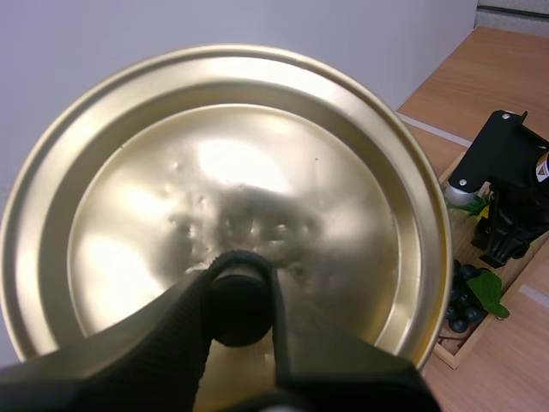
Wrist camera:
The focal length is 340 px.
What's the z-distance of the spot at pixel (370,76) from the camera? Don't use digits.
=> fifty-two centimetres
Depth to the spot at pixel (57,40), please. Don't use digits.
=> twenty-three centimetres
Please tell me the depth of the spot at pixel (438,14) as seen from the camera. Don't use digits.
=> fifty-six centimetres
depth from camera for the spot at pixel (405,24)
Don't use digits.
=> fifty-one centimetres
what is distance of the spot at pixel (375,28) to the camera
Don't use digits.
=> forty-seven centimetres
